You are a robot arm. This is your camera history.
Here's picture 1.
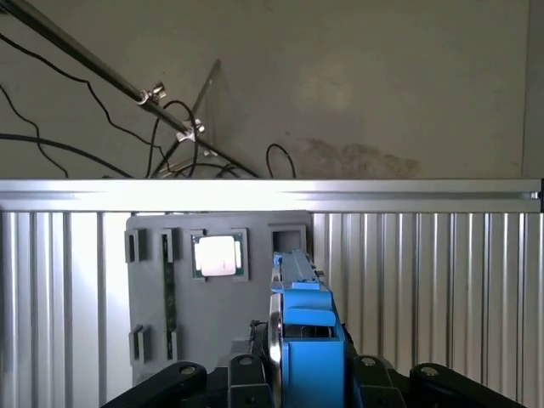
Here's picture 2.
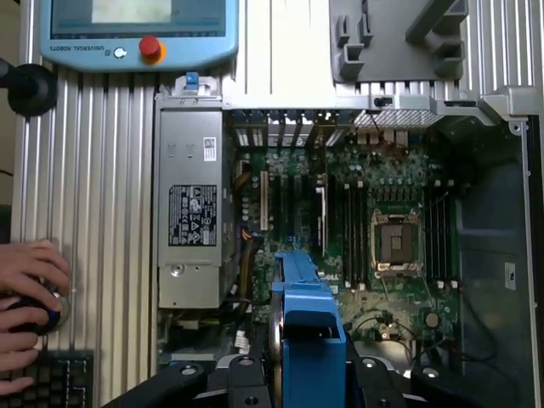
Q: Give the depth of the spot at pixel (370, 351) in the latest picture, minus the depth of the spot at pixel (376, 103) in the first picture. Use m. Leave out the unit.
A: -0.73
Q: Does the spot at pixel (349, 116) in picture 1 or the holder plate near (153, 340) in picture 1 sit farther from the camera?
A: spot at pixel (349, 116) in picture 1
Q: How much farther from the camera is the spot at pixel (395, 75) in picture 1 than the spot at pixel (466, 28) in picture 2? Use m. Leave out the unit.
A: 0.68
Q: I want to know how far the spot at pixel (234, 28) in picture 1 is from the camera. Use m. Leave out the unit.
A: 1.22
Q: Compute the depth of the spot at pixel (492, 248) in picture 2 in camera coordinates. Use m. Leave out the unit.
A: 0.42
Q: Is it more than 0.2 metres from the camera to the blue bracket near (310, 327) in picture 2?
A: no
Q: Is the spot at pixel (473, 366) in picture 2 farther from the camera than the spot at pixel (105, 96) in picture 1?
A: no
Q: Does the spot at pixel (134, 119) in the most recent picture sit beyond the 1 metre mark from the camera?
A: no
